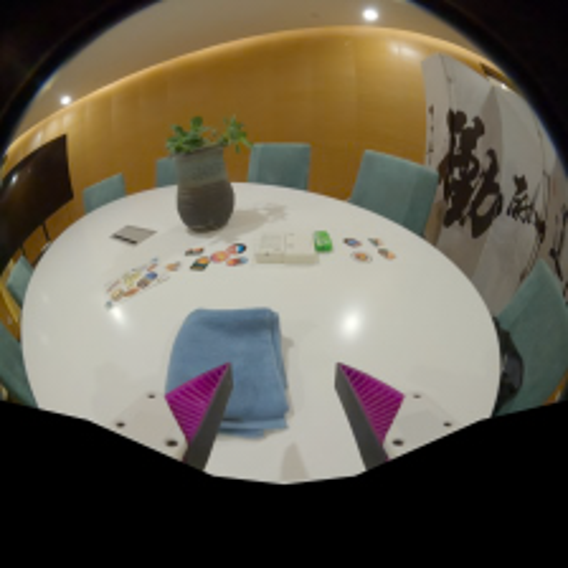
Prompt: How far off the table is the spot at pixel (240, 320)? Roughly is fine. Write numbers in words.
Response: Sixty millimetres.

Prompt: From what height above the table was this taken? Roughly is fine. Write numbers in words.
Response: Three hundred seventeen millimetres.

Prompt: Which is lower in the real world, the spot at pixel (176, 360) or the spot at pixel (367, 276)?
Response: The spot at pixel (367, 276).

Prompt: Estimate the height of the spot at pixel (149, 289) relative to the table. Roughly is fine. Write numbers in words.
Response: Zero millimetres.

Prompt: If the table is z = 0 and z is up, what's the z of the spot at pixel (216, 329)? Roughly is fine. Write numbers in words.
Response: Fifty-one millimetres.

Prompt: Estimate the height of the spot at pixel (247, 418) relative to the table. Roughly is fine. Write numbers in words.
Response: Nineteen millimetres.

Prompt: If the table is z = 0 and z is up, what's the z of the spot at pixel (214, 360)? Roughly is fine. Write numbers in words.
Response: Thirty-two millimetres.

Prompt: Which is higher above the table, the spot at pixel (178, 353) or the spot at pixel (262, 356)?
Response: The spot at pixel (178, 353).

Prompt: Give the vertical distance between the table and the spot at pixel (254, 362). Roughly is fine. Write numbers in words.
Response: Twenty-nine millimetres.

